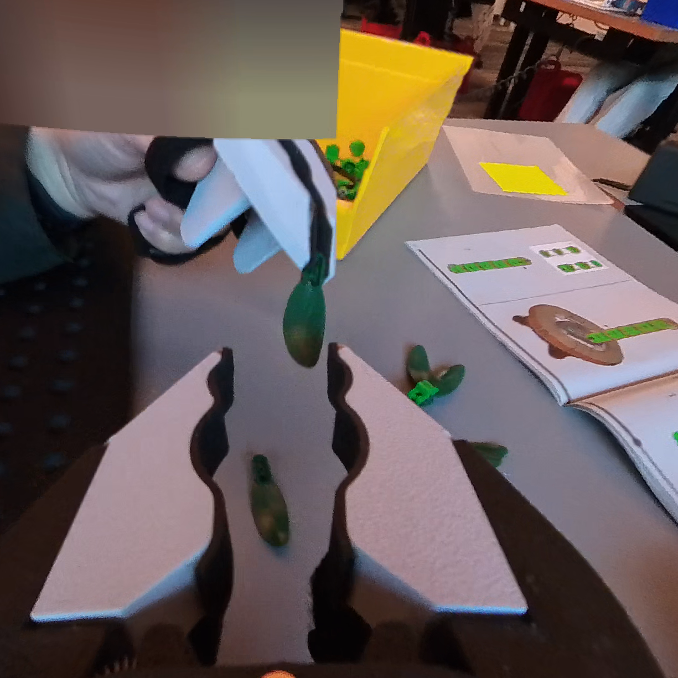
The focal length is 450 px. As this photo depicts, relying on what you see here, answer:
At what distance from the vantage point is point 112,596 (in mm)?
57

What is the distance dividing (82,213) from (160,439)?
0.227 m

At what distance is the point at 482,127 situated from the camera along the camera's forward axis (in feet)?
2.321

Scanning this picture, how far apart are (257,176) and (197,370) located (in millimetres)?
86

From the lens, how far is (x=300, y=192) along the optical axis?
0.169 meters

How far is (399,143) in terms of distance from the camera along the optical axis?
364mm

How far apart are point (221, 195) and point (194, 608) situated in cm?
16.3

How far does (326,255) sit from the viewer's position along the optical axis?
0.174 metres

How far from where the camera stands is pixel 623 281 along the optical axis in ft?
1.389

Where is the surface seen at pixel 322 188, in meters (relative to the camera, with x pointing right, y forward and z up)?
(-0.009, 0.198, 0.062)

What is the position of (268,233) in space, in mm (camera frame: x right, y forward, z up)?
(-35, 215, 49)

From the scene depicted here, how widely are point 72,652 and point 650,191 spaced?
2.167 feet

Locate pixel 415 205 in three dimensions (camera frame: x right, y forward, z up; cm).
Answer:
(7.0, 47.8, 13.0)

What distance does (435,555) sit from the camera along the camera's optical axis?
6.9 centimetres

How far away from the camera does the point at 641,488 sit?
25.3cm

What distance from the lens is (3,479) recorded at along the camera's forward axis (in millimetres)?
162
